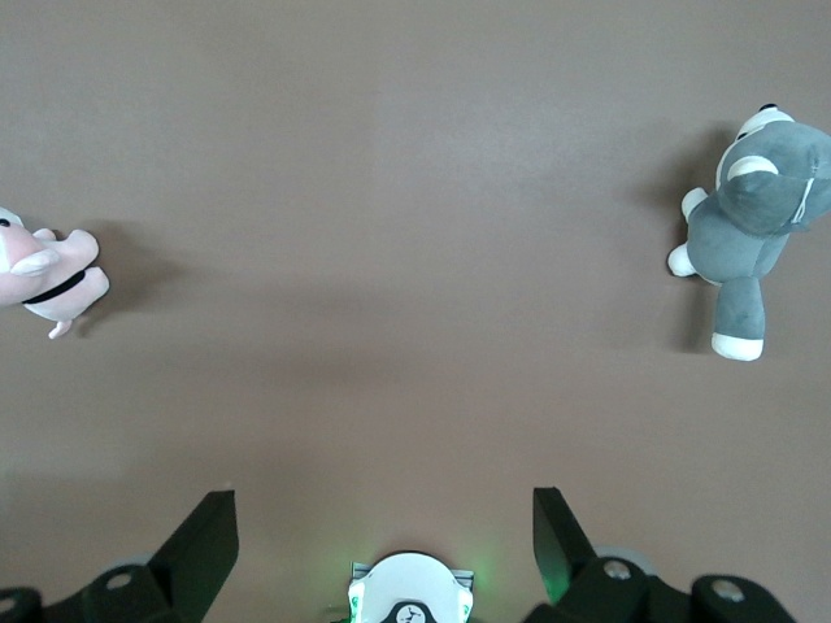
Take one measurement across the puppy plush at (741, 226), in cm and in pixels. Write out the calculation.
Real size: about 12.4 cm
Edge pixels: (683, 199), (784, 247)
Apparent size = sqrt((784 - 683)^2 + (247 - 199)^2) = 112 px
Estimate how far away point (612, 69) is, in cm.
60.9
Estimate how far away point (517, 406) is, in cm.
70.0
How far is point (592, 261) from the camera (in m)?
0.657
